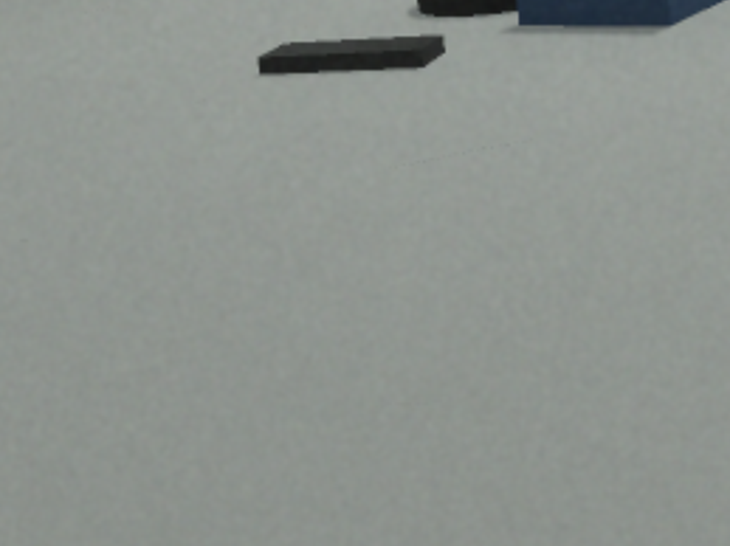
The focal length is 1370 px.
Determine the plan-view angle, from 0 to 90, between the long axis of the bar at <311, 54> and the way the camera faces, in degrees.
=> 65
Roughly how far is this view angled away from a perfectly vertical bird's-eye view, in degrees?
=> 70
